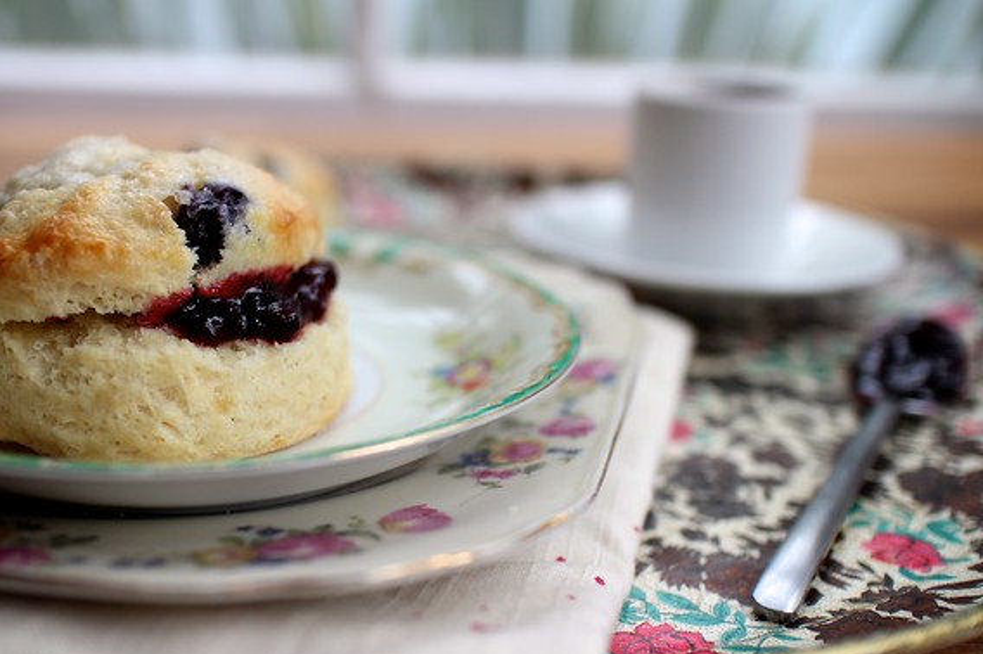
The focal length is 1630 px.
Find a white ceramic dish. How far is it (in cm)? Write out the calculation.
Position in the image: (800, 275)
Endpoints: (509, 224), (900, 265)
Size in the image = √((900 - 509)² + (265 - 224)²) = 393 px
Real size ≈ 11.6 cm
Distance = focal length · real size / size in the image = 1630 · 11.6 / 393 = 48.1 cm
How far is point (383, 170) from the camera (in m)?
0.573
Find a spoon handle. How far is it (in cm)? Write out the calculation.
Position in the image: (821, 519)
Endpoints: (765, 616), (892, 398)
Size in the image = √((892 - 765)² + (616 - 398)²) = 252 px
Real size ≈ 4.8 cm
Distance = focal length · real size / size in the image = 1630 · 4.8 / 252 = 31.0 cm
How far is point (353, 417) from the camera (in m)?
0.328
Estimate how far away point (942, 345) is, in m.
0.399
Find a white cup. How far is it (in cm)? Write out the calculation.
Position in the image: (717, 172)
Endpoints: (689, 262), (743, 80)
Size in the image = √((743 - 689)² + (262 - 80)²) = 190 px
Real size ≈ 5.3 cm
Distance = focal length · real size / size in the image = 1630 · 5.3 / 190 = 45.5 cm
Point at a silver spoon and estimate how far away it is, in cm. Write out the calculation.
Position in the image: (888, 395)
Endpoints: (764, 616), (937, 322)
Size in the image = √((937 - 764)² + (616 - 322)²) = 341 px
Real size ≈ 8.0 cm
Distance = focal length · real size / size in the image = 1630 · 8.0 / 341 = 38.2 cm
